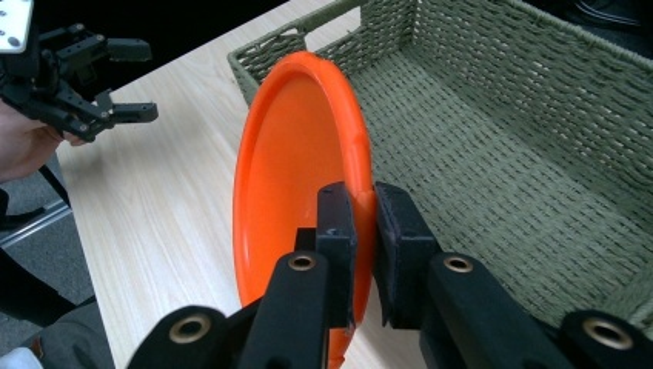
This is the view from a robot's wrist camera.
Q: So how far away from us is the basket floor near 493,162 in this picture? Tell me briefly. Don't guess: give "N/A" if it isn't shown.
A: 0.368 metres, roughly.
